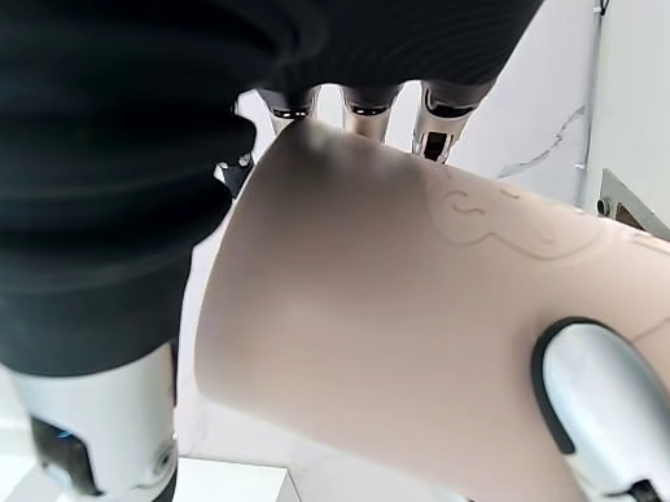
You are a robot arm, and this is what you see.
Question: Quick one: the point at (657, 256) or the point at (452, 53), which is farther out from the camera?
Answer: the point at (657, 256)

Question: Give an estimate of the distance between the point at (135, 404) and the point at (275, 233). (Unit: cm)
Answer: approximately 5.0 cm

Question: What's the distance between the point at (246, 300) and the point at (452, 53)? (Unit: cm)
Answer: approximately 7.2 cm

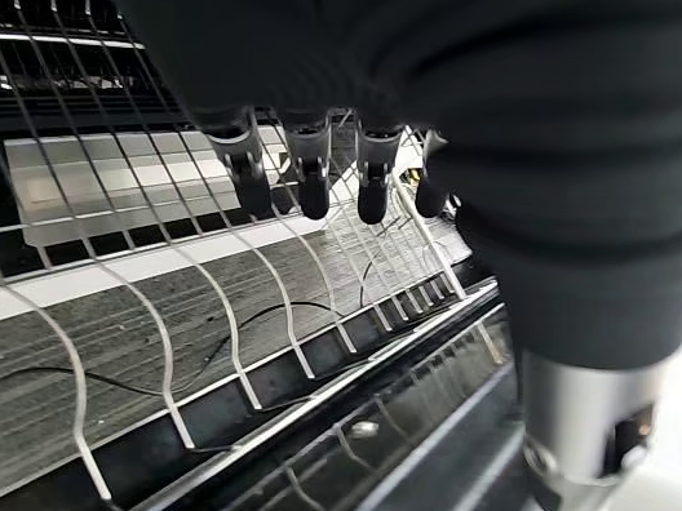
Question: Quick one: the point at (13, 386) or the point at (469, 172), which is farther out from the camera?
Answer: the point at (13, 386)

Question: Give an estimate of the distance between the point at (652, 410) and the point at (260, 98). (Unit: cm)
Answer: approximately 9.8 cm

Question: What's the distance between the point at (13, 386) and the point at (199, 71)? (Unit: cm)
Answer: approximately 66.8 cm

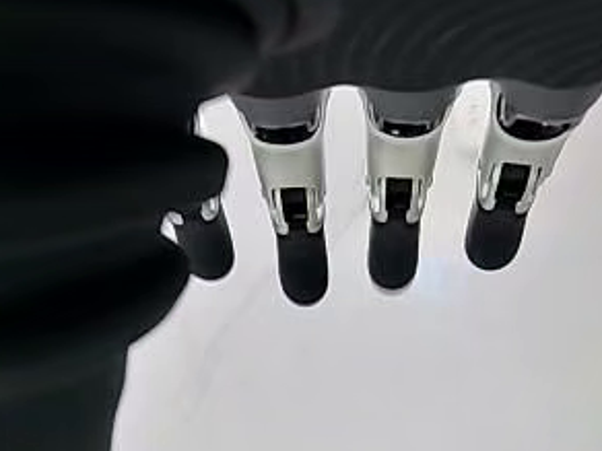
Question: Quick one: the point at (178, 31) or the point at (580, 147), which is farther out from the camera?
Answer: the point at (580, 147)

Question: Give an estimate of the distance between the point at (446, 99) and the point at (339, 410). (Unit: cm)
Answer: approximately 71.6 cm

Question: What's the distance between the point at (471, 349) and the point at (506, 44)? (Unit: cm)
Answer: approximately 69.3 cm

